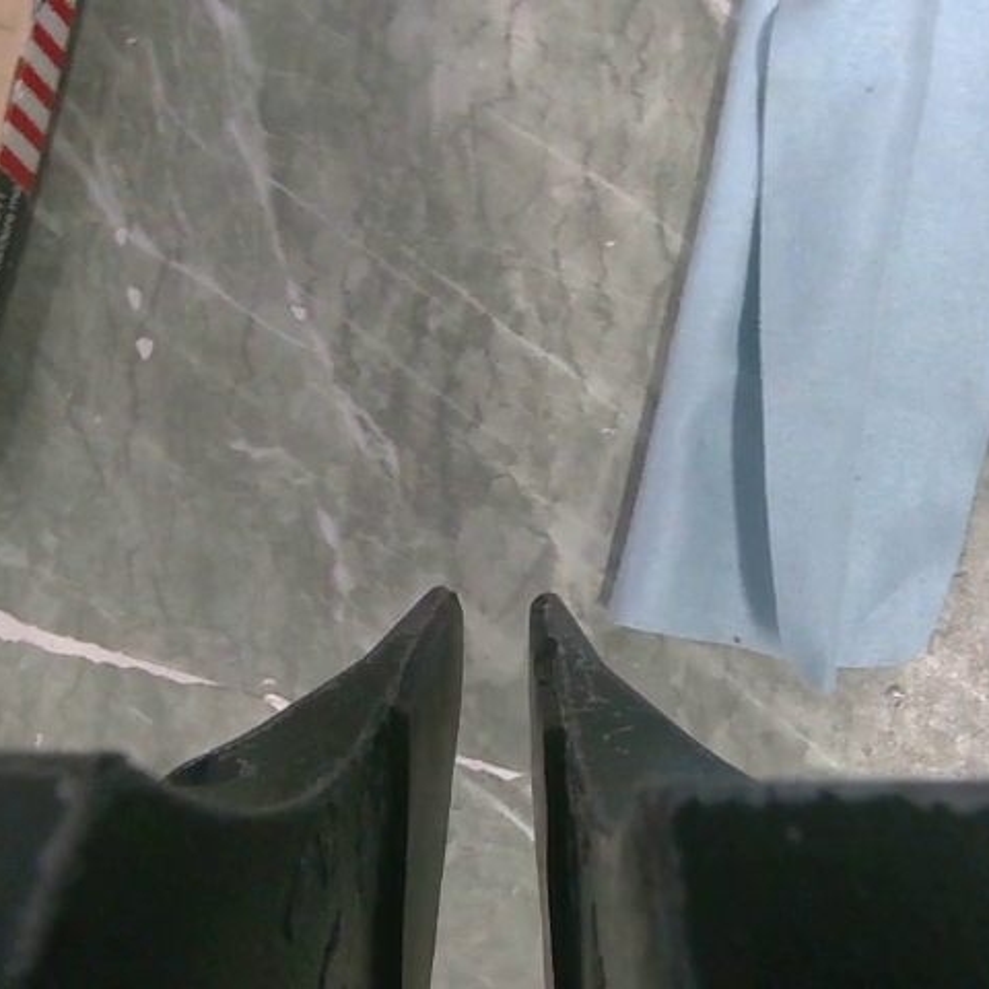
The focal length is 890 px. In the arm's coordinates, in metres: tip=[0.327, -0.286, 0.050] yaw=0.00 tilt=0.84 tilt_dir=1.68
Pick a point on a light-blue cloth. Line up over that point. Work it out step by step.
Light-blue cloth: pixel (893, 112)
Going straight down, the gripper lands at: (521, 574)
Error right in the image ≈ 0.071 m
Error up in the image ≈ 0.090 m
Image right, in the arm's axes = (cos(yaw), sin(yaw)) = (cos(0.00), sin(0.00)) = (1.000, 0.000)
Image up, in the arm's axes = (-sin(yaw), cos(yaw)) = (0.000, 1.000)
Move = error right × image right + error up × image up = 0.071 × (1.000, 0.000) + 0.090 × (0.000, 1.000) = (0.071, 0.090) m
Target = tip + move = (0.327, -0.286) + (0.071, 0.090) = (0.398, -0.196) m
Distance to move = √(0.071² + 0.090²) = 0.115 m
Lined up before moving (within 0.02 m)? 0.115 ≥ 0.02, so no
